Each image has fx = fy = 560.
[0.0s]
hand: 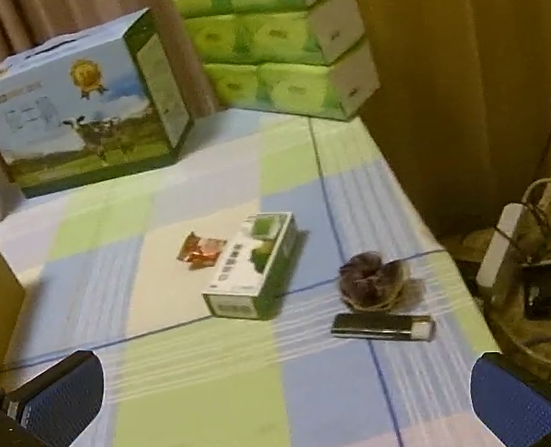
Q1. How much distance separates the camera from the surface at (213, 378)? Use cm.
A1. roughly 46.5cm

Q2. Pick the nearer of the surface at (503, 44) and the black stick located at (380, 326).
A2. the black stick located at (380, 326)

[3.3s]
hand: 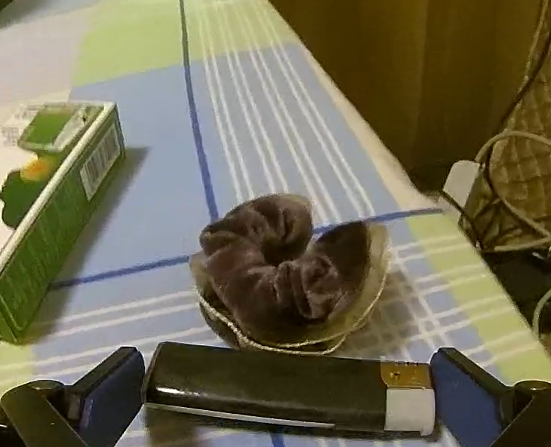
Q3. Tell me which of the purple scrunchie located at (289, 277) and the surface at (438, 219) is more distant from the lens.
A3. the surface at (438, 219)

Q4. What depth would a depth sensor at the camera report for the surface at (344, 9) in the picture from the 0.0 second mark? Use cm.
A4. roughly 69.6cm

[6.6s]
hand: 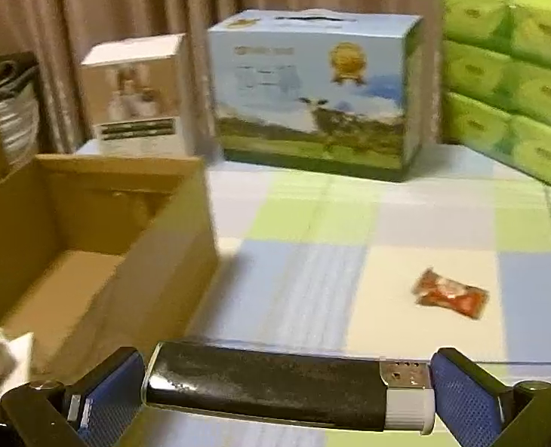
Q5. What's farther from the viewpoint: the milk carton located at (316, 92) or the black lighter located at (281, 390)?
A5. the milk carton

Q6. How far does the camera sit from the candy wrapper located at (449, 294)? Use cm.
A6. roughly 52.4cm

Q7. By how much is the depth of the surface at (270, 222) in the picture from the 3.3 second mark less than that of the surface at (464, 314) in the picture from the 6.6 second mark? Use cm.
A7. 33.2cm

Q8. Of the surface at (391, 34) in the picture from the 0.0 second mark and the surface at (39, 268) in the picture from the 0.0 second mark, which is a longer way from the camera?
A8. the surface at (391, 34) in the picture from the 0.0 second mark

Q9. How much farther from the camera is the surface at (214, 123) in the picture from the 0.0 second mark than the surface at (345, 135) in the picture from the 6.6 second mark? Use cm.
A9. 12.7cm

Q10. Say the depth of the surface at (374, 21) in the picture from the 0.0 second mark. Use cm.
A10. roughly 83.9cm

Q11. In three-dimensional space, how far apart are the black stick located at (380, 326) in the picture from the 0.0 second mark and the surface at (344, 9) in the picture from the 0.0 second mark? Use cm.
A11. roughly 44.0cm

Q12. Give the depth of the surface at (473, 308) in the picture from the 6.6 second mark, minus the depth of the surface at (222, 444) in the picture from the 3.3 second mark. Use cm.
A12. 36.7cm

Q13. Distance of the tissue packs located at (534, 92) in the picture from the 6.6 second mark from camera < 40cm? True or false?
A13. false

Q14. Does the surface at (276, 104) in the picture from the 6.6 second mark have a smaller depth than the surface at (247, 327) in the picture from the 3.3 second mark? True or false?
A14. false

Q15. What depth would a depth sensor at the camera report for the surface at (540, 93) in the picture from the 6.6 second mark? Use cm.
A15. roughly 65.8cm

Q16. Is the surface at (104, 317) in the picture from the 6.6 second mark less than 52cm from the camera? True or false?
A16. true

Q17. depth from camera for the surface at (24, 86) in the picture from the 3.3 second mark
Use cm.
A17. roughly 34.9cm

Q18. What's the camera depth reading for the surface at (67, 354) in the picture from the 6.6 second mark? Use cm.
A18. roughly 33.6cm

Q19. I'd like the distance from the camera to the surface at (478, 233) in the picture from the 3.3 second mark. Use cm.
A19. roughly 64.5cm

